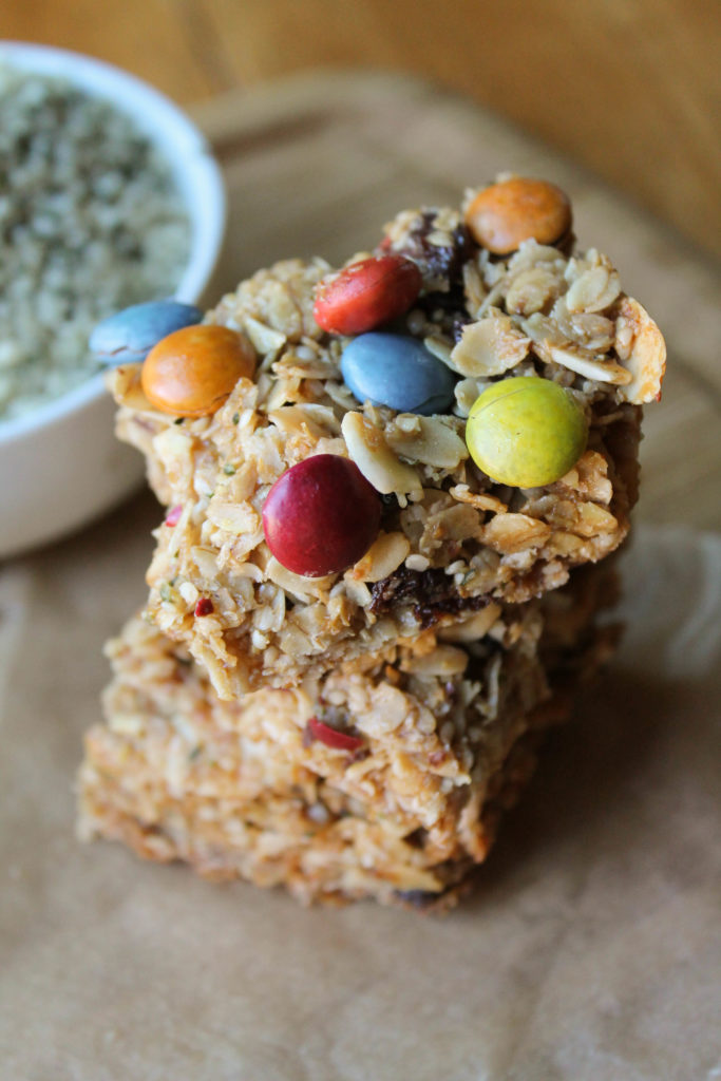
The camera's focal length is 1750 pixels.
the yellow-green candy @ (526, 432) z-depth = 18.9 cm
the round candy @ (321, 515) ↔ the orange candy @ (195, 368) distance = 2.9 cm
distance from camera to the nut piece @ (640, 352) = 20.0 cm
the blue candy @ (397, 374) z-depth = 19.9 cm
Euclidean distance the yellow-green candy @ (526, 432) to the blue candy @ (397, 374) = 1.8 cm
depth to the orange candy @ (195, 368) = 20.5 cm
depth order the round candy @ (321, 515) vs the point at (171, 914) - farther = The point at (171, 914)
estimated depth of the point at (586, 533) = 19.9 cm
